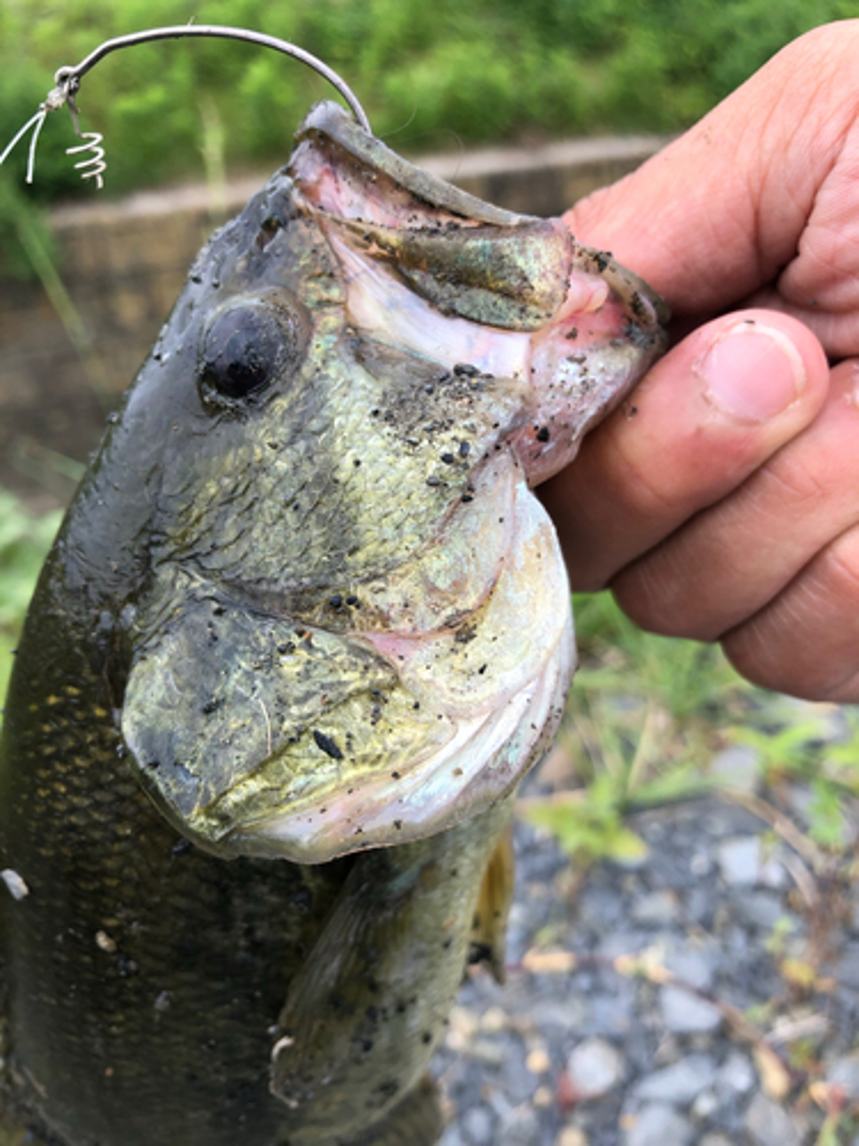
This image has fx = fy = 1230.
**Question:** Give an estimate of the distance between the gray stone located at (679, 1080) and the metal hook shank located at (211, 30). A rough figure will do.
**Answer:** approximately 28cm

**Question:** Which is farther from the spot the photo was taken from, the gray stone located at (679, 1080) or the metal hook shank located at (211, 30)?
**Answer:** the gray stone

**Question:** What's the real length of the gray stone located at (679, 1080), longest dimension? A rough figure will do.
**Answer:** approximately 2cm

